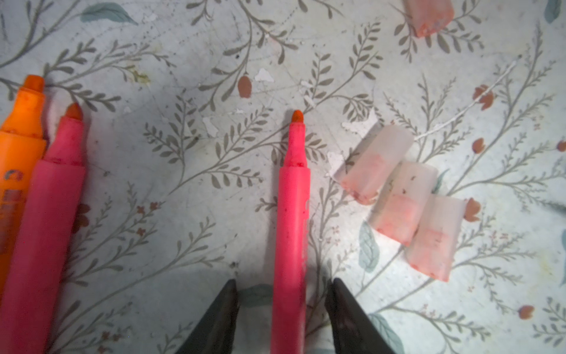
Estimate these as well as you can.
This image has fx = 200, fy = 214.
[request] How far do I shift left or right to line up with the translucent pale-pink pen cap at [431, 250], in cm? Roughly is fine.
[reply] 7 to the right
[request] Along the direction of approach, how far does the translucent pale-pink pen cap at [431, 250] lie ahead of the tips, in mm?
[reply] 6
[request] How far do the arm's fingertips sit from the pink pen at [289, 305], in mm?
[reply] 11
